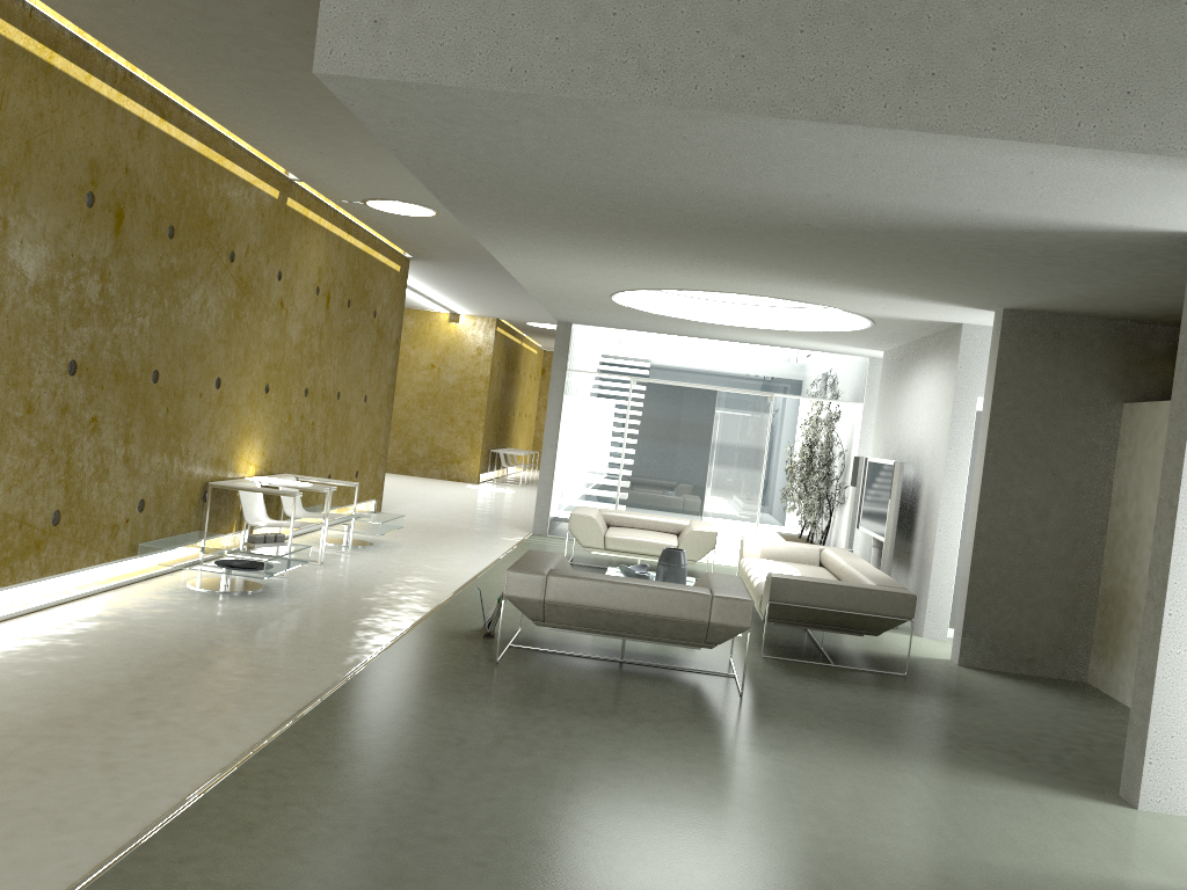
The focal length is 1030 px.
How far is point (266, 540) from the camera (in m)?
7.56
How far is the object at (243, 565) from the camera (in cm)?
725.9
